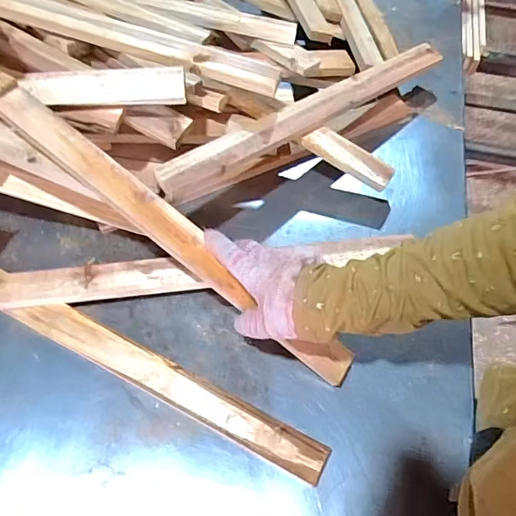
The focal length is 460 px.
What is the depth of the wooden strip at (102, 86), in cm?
51.6
